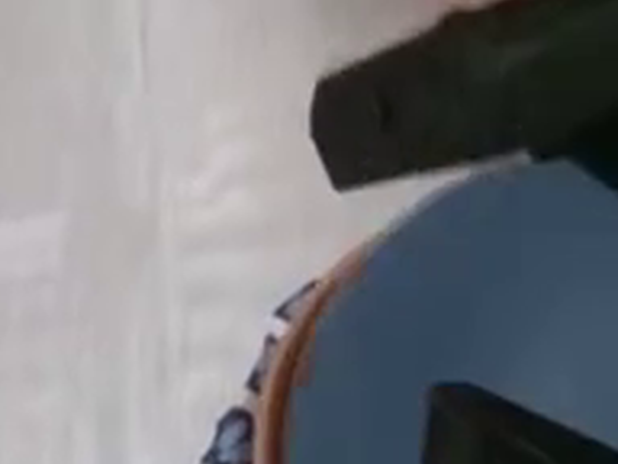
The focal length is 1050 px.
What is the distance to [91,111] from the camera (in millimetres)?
469

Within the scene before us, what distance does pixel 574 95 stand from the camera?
168mm

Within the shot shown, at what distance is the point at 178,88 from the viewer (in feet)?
1.525

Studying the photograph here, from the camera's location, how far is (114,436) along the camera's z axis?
404mm

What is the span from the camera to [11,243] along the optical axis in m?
0.447

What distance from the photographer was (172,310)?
16.66 inches

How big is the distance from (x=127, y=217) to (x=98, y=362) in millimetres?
65

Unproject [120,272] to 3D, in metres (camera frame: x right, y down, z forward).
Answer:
(-0.080, 0.017, 0.434)

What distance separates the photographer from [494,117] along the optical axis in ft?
0.548

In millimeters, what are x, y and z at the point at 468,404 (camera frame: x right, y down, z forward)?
(15, 17, 106)

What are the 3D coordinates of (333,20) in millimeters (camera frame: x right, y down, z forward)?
(8, -89, 457)

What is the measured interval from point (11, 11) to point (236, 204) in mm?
163

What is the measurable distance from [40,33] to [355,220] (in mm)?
184

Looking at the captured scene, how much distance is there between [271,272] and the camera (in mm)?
423

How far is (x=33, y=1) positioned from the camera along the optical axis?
49.9cm
